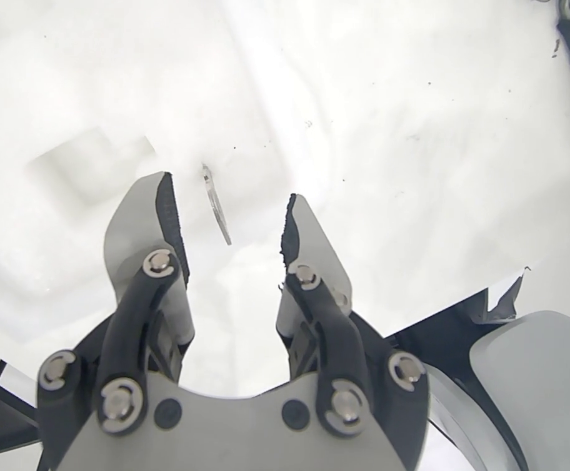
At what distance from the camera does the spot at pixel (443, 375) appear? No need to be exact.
47 centimeters
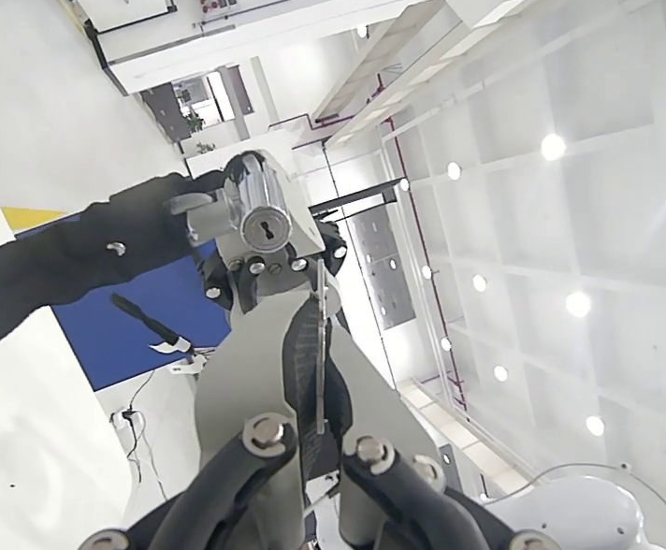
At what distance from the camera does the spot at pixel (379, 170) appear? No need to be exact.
651 centimeters
